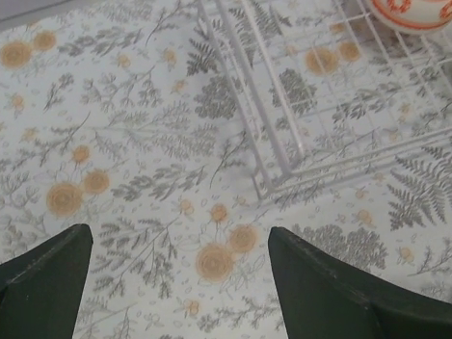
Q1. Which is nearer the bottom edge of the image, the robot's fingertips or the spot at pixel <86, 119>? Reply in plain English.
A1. The robot's fingertips are closer to the bottom edge than the spot at pixel <86, 119>.

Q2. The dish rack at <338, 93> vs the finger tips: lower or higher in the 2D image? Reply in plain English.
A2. The dish rack at <338, 93> is higher in the 2D image.

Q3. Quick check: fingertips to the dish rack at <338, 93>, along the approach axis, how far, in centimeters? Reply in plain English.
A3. To be level with the dish rack at <338, 93>, the gripper must still advance 30.8 cm.

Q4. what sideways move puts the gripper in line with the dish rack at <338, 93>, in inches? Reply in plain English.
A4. The off-center distance of the dish rack at <338, 93> from the gripper centerline is 7.6 in to the right.

